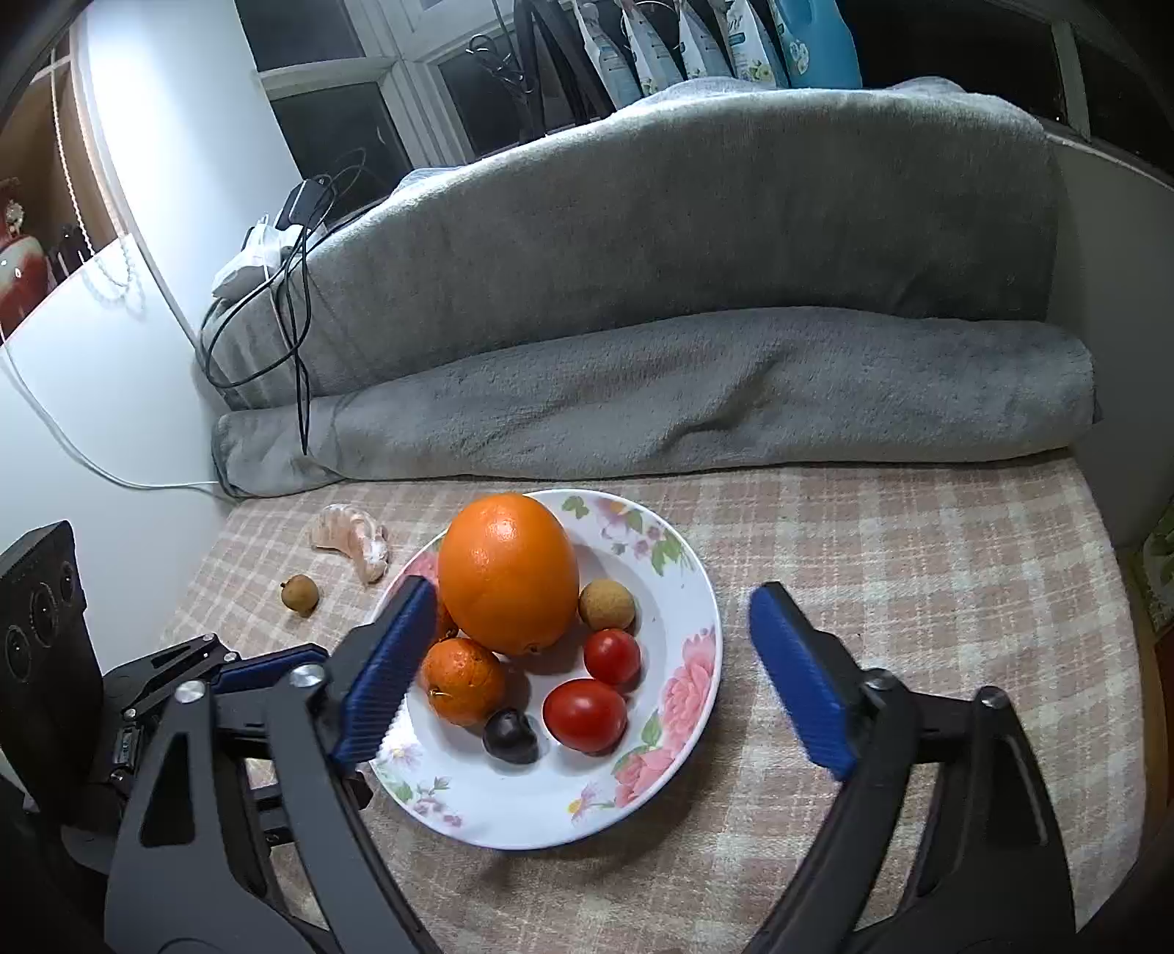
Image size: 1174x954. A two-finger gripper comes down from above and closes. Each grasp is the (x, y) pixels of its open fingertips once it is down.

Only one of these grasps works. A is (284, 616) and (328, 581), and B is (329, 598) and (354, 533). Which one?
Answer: A

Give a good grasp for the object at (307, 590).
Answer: [[281, 611], [332, 584]]

